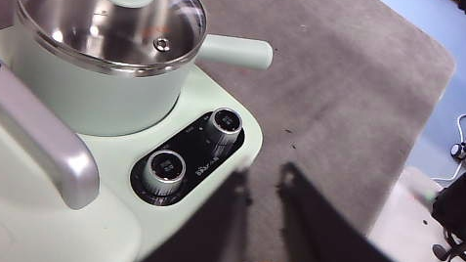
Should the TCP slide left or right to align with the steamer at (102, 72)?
left

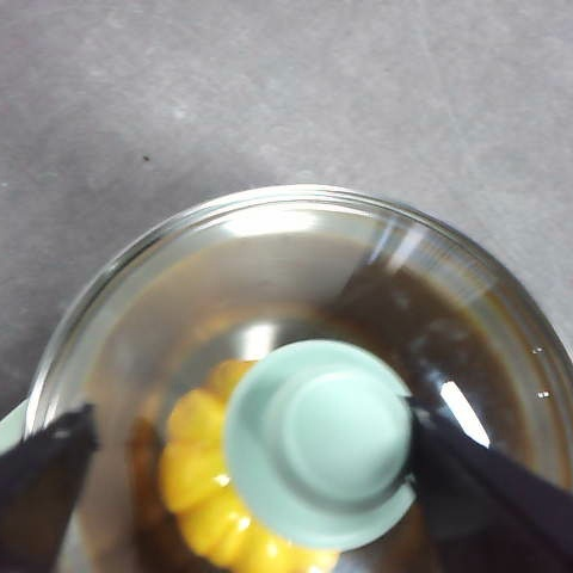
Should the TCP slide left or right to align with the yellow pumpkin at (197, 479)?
left

